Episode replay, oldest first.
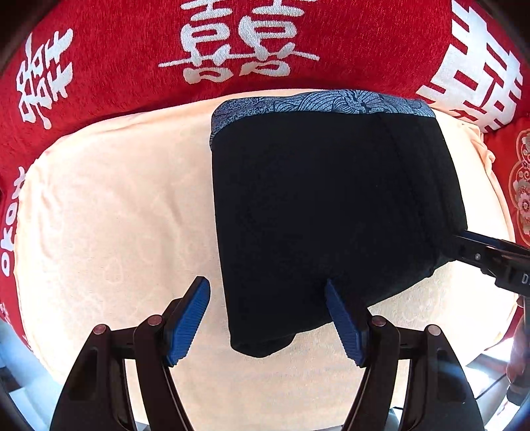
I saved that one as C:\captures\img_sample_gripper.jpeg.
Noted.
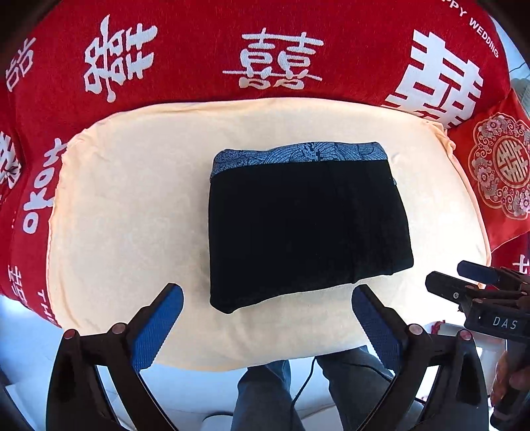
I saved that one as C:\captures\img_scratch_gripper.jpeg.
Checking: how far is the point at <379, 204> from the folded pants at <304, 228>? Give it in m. around 0.108 m
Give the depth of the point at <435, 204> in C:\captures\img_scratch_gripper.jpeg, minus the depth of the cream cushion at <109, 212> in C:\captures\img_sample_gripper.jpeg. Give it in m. 0.123 m
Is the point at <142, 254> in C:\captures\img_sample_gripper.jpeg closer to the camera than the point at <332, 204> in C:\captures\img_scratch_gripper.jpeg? yes
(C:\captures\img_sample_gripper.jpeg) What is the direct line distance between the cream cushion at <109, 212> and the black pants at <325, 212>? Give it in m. around 0.249 m
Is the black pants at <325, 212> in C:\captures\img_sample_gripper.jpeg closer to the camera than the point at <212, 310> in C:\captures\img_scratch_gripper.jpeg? yes
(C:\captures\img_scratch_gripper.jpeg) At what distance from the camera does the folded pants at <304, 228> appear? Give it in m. around 0.237 m
